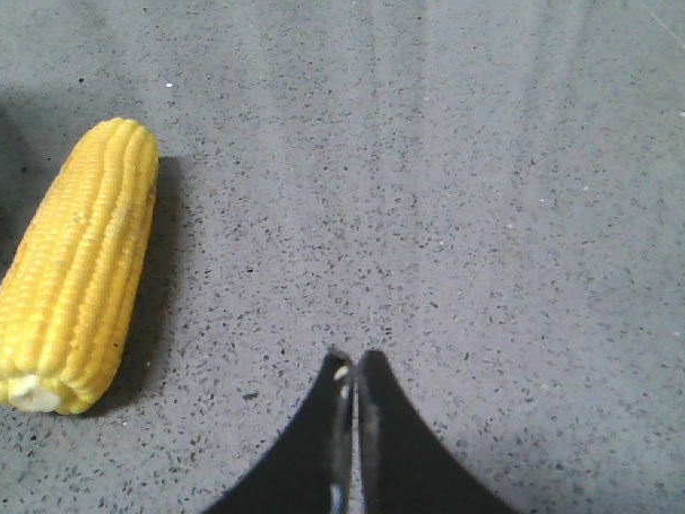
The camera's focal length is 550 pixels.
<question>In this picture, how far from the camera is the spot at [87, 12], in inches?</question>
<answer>Approx. 18.6 inches.</answer>
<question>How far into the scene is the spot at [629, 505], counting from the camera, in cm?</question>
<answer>Approx. 19.1 centimeters.</answer>
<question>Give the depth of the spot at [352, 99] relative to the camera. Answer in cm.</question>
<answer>Approx. 36.1 centimeters.</answer>
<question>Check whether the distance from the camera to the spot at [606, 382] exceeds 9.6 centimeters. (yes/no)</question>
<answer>Yes.</answer>
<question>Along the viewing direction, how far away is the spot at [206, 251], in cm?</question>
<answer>Approx. 28.2 centimeters.</answer>
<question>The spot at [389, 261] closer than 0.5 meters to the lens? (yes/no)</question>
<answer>Yes.</answer>
